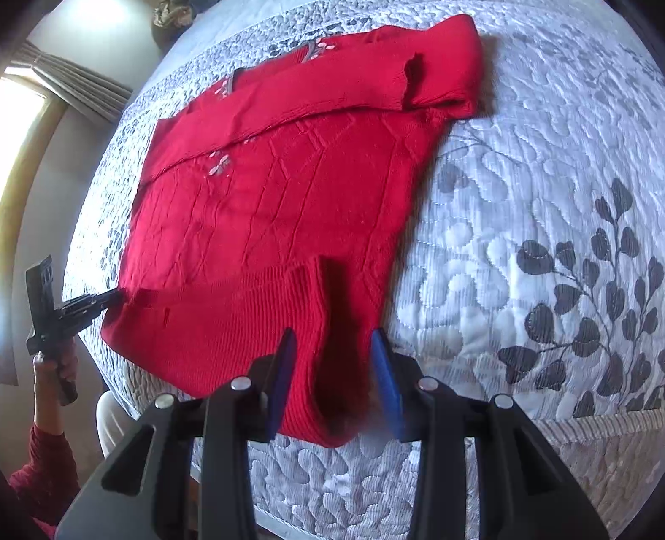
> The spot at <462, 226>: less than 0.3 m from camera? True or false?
true
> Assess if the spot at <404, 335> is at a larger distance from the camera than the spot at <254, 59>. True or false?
false
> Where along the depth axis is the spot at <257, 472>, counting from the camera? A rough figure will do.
about 0.17 m
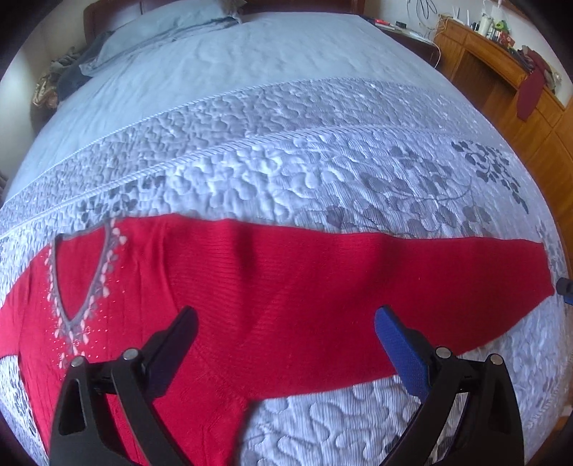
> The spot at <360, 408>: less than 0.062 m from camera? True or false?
false
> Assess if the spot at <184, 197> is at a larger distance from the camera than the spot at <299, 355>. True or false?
true
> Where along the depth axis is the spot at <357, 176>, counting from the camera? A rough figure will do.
about 0.21 m
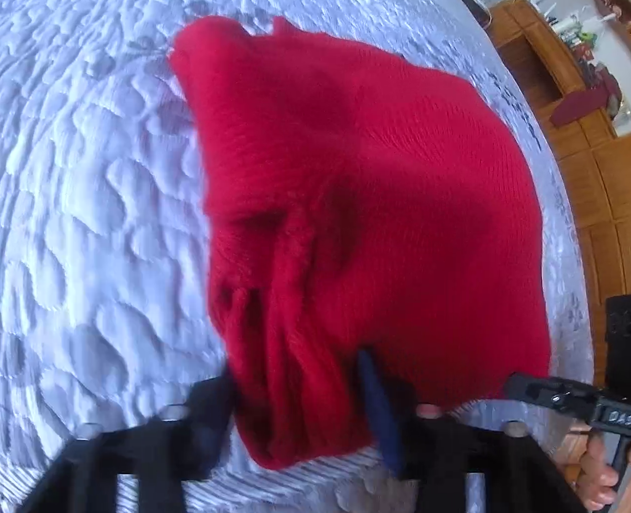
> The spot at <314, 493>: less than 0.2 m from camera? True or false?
true
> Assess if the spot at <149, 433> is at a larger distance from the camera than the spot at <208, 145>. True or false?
false
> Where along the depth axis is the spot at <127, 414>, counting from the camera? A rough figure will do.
about 0.10 m
